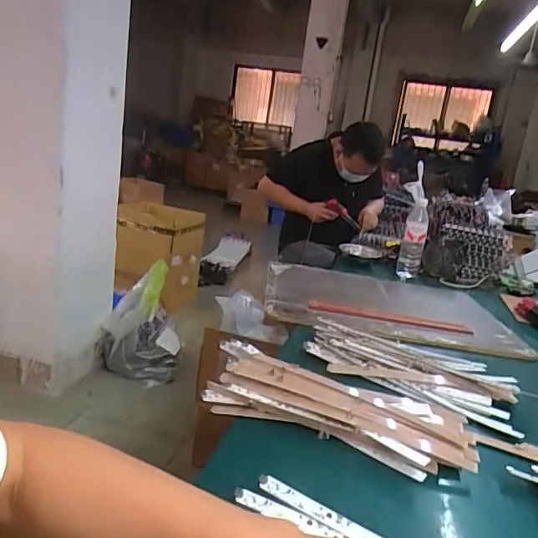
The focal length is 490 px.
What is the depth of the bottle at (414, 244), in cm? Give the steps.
Edge pixels: (423, 197), (404, 280)
Physical size ≈ 24.3 cm
Size in the image = √((423 - 404)² + (280 - 197)²) = 85 px
Distance = focal length · physical size / size in the image = 490 · 24.3 / 85 = 140.1 cm
